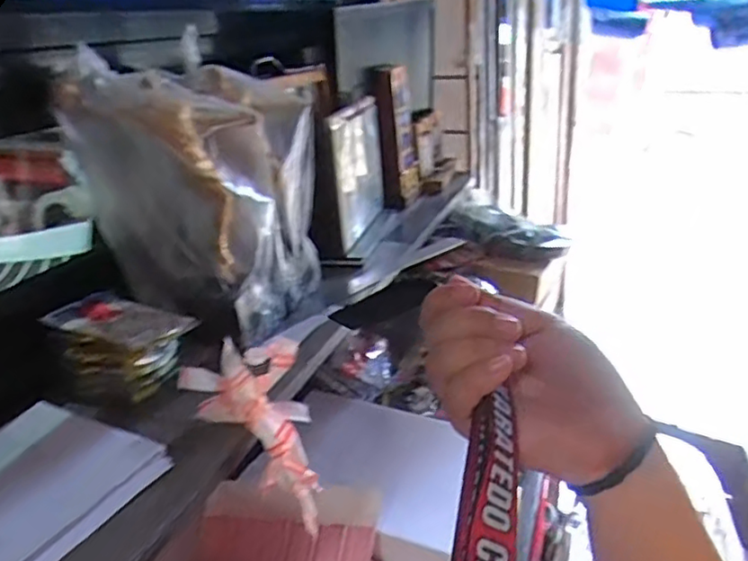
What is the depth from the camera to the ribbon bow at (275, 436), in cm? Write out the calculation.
Edge pixels: (178, 378), (317, 526)
Physical size across the line of sight ≈ 16.5 cm
Size in pixels = sqrt((317 - 178)^2 + (526 - 378)^2) = 203 px
Focal length ≈ 610 px
Distance from the camera = focal length * physical size / size in pixels = 610 * 16.5 / 203 = 49.6 cm
